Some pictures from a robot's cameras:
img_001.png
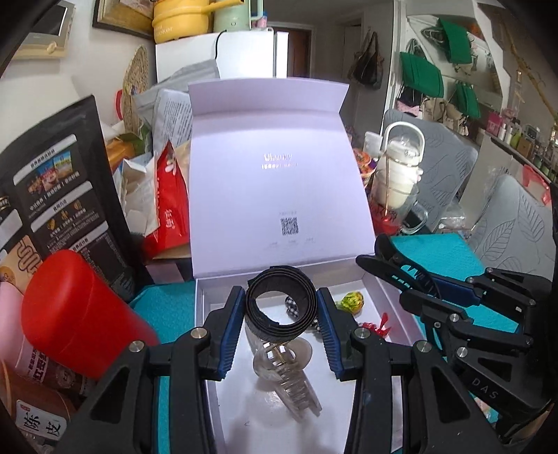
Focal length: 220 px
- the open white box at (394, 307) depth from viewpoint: 21.7cm
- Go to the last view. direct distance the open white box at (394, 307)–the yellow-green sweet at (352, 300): 5.4cm
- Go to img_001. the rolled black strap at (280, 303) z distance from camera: 25.7cm
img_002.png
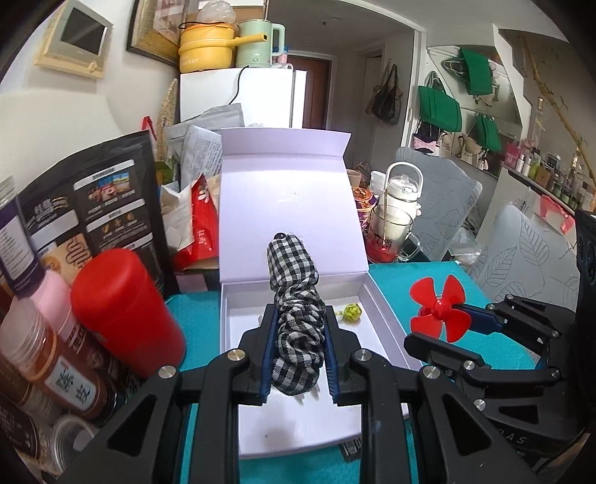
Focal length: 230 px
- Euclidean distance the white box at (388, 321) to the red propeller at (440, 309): 17.7cm
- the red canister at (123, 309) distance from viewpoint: 16.3cm
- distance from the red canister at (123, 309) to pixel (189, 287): 17.9cm
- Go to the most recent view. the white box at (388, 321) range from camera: 28.9cm
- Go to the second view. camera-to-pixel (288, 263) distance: 12.6cm
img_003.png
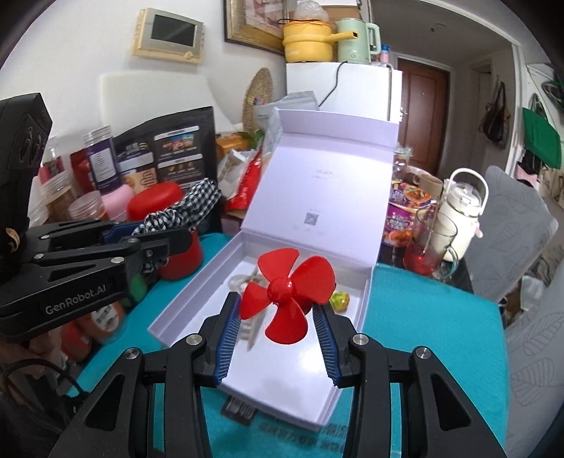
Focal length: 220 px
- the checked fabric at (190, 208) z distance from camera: 14.8cm
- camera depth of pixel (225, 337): 8.1cm
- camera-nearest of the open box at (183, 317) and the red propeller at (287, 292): The red propeller
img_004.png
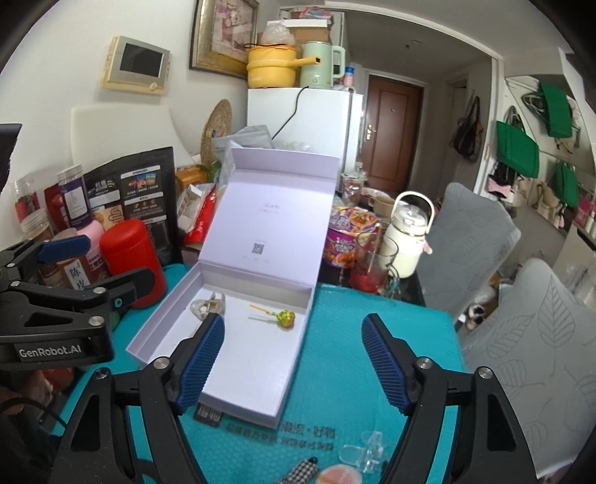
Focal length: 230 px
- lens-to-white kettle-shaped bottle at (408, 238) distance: 44.0cm
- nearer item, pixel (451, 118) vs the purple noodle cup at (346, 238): The purple noodle cup at (346, 238)
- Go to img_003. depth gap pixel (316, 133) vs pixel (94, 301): 31.1cm
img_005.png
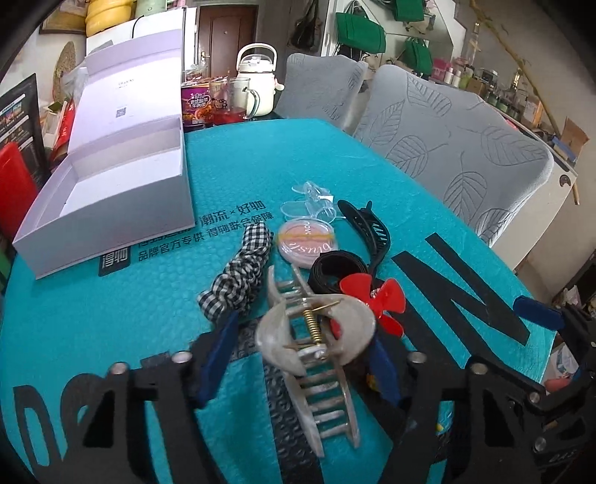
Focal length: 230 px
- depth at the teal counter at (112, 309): 13.4cm
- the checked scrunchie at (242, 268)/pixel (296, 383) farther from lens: The checked scrunchie at (242, 268)
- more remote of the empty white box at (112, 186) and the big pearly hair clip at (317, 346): The empty white box
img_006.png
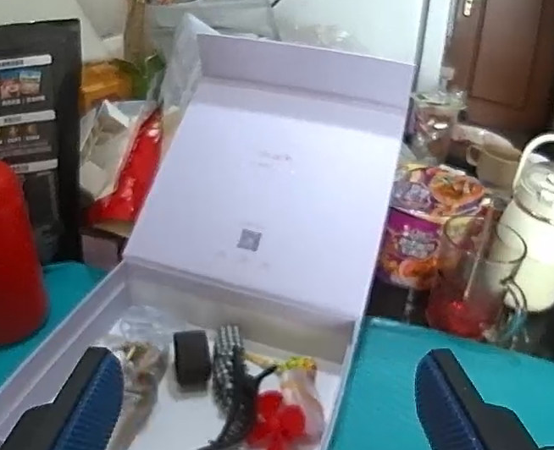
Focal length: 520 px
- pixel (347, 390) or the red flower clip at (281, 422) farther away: Pixel (347, 390)
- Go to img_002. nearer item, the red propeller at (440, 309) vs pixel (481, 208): The red propeller at (440, 309)
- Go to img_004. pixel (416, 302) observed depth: 44.0cm
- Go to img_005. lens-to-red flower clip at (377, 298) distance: 13.6cm
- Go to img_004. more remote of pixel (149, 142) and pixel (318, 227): Pixel (149, 142)
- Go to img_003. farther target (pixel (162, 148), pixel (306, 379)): Pixel (162, 148)
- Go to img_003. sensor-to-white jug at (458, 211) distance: 30.7cm
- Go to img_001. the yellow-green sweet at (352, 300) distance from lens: 23.8cm
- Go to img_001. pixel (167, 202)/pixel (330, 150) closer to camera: Pixel (167, 202)
